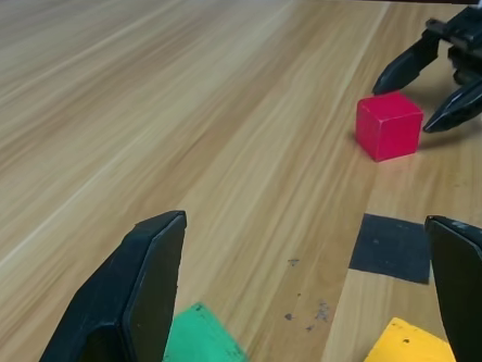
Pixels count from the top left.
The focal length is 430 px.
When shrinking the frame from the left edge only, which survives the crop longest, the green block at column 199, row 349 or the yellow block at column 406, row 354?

The yellow block

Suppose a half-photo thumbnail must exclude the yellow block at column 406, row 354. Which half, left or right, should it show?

Left

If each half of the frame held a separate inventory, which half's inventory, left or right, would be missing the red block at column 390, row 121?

Left

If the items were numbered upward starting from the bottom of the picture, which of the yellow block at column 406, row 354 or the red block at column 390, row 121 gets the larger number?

The red block

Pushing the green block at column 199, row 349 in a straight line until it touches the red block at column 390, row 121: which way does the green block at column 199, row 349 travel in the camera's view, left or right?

Right

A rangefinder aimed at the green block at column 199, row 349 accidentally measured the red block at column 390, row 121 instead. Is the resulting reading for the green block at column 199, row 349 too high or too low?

Too high

